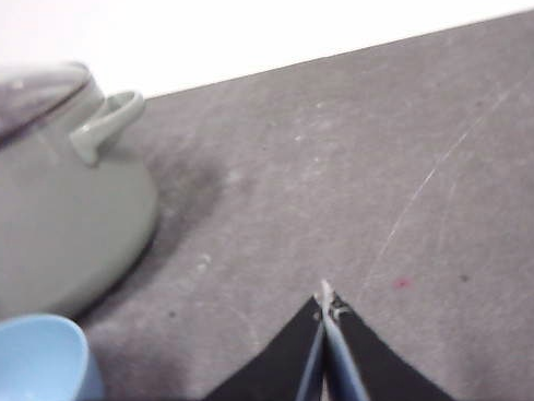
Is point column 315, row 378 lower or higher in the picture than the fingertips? lower
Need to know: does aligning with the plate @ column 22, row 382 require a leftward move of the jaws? yes
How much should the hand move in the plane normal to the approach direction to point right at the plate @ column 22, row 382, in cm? 17.3 centimeters left; 12.0 centimeters down
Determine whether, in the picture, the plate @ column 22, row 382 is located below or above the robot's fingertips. below
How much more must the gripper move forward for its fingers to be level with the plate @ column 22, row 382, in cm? about 11.2 centimeters
